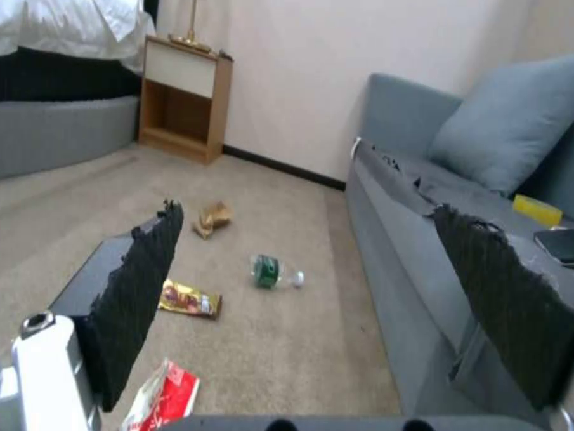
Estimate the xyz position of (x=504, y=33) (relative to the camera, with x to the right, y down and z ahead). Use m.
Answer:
(1.228, -0.771, 1.736)

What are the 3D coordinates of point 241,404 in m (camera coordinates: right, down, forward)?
(-0.084, 0.263, 0.570)

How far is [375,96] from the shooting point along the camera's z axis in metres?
1.74

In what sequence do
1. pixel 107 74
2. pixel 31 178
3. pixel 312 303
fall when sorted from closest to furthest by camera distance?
pixel 312 303 → pixel 31 178 → pixel 107 74

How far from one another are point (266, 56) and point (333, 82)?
0.42 meters

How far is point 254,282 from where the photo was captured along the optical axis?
0.90m

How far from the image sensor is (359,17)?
1.79 meters

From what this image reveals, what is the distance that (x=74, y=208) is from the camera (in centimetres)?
97.0

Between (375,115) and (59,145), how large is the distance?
4.939 ft

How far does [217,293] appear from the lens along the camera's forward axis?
812 mm

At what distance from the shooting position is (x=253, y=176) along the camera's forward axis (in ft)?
5.76

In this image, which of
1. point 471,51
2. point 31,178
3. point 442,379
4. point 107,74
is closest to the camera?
point 442,379

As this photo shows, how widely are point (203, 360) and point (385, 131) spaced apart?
1.45 metres

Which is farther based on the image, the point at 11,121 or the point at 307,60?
the point at 307,60

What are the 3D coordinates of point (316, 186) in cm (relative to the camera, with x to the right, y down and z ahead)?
(18.0, -13.5, 192.2)

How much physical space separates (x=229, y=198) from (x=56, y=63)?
2.450 ft

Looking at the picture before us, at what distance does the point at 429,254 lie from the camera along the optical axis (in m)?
0.61

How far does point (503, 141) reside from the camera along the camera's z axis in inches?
45.64

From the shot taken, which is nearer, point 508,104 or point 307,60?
point 508,104

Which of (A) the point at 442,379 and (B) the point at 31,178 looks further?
(B) the point at 31,178

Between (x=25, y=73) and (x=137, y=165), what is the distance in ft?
1.55

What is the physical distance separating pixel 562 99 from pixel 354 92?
3.320 feet

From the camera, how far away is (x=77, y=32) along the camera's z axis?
3.743 feet
